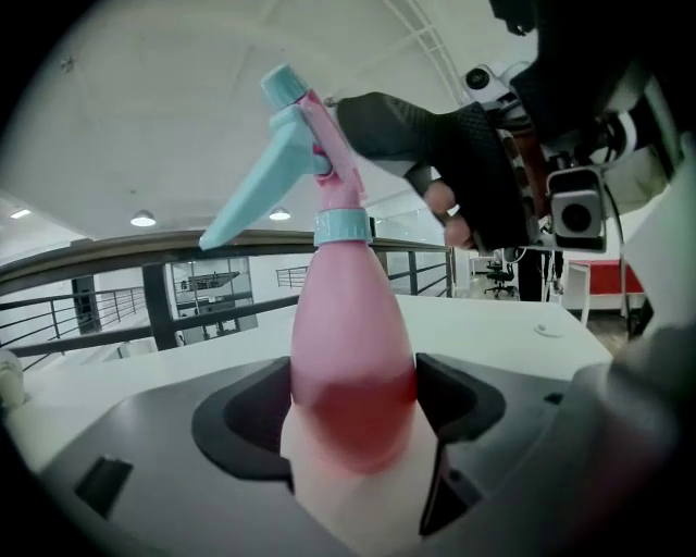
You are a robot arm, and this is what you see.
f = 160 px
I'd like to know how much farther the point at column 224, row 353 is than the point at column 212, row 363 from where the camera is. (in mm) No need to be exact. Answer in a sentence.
Measured from the camera, the point at column 224, row 353 sits behind the point at column 212, row 363 by 40mm.
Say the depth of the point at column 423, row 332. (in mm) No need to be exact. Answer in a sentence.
The distance between the lens and the point at column 423, row 332 is 287mm.
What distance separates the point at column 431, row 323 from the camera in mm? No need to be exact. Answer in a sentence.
The z-distance from the camera to the point at column 431, row 323 is 319mm.
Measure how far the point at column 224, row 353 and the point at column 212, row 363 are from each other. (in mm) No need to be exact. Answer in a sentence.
Measured in 3D, the distance from the point at column 224, row 353 to the point at column 212, row 363 is 41mm.
